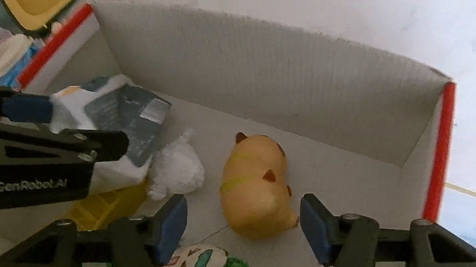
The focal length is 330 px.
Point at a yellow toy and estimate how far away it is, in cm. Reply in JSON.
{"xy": [255, 193], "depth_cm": 19.7}
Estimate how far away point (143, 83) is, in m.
0.30
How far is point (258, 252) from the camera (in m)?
0.22
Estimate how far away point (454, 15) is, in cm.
34.1
